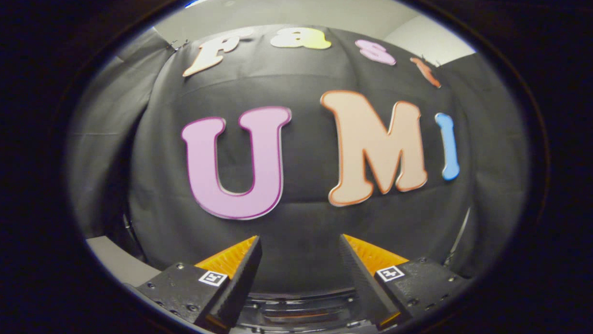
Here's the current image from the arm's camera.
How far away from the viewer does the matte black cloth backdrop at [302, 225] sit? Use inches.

14

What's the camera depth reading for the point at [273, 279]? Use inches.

13

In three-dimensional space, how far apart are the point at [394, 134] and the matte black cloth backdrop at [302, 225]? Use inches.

14

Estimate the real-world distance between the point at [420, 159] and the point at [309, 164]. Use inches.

13

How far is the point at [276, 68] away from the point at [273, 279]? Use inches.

27

